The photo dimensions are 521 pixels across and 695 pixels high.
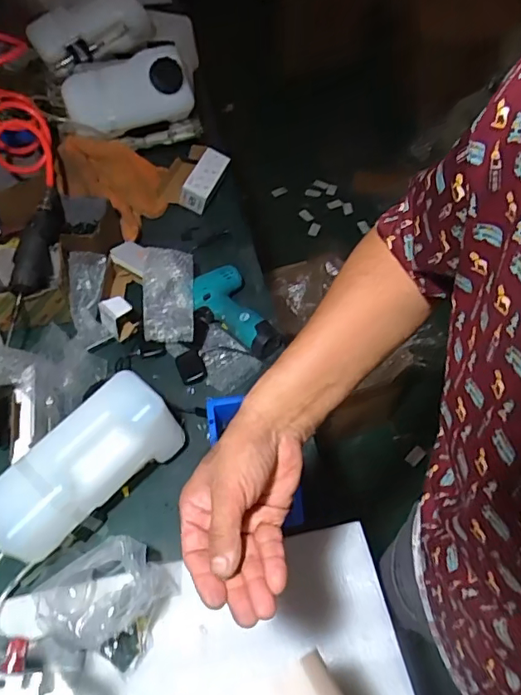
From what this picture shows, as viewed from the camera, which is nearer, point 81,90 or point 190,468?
point 190,468

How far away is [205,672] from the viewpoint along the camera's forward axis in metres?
0.64

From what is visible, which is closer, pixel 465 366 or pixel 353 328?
pixel 465 366

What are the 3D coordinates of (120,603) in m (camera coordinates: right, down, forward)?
(-0.156, 0.286, 0.586)

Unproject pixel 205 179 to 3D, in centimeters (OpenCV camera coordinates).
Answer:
(-11.5, -35.2, 109.6)

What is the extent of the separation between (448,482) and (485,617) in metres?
0.10

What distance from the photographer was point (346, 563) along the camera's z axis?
69.6 centimetres

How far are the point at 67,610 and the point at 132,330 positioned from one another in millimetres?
439

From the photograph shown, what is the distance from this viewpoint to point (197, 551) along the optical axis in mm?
408

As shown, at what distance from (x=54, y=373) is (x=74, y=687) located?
424mm

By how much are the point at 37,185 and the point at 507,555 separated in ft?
3.55

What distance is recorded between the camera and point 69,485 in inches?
25.62

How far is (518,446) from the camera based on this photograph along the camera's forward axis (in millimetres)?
273

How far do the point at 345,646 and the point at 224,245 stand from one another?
0.72m

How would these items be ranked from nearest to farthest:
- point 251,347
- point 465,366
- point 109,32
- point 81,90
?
point 465,366 → point 251,347 → point 81,90 → point 109,32

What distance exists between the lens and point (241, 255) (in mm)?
1021

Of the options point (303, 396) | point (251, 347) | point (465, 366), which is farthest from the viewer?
point (251, 347)

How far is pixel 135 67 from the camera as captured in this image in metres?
1.08

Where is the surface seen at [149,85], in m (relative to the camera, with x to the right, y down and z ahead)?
(-0.229, -0.544, 1.084)

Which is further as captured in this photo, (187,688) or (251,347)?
(251,347)

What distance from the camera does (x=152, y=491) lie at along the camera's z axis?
2.489 ft

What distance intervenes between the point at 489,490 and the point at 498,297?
0.11 meters

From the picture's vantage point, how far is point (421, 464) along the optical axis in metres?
1.54
